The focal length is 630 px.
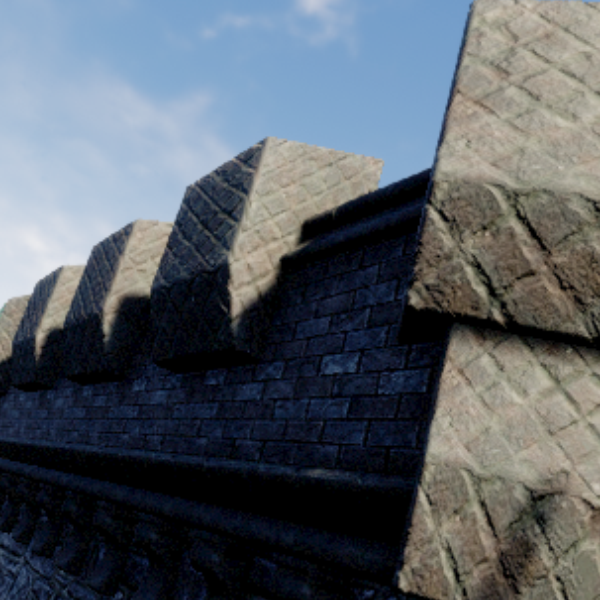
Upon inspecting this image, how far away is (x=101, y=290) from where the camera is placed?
6.99 m

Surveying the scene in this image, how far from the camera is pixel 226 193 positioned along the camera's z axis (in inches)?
213

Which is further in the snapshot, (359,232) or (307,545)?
(359,232)

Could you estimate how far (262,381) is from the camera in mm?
4703

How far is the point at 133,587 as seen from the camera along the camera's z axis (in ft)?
18.6

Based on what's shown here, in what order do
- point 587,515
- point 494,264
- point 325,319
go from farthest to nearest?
point 325,319 > point 494,264 > point 587,515

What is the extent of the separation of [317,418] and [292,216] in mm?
1890

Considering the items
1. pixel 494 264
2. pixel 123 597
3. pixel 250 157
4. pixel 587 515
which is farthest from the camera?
pixel 123 597

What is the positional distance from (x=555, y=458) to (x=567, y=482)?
4.4 inches

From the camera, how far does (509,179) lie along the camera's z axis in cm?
330

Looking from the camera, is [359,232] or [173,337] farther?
[173,337]

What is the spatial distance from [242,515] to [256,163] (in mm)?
2742

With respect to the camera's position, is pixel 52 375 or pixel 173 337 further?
pixel 52 375

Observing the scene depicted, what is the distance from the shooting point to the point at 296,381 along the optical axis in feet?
14.4

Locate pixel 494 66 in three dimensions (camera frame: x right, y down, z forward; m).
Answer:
(0.96, -1.19, 3.58)

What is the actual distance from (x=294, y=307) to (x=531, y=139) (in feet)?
6.68

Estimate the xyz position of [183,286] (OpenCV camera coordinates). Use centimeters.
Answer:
(-102, -11, 534)

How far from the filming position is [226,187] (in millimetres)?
5459

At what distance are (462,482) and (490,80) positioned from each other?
2037 mm

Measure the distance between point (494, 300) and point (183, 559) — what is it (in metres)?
3.59

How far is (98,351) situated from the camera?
6.73 m

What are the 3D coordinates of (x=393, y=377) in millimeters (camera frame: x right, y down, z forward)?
(500, 453, 3736)

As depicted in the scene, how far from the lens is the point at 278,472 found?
4.00 metres
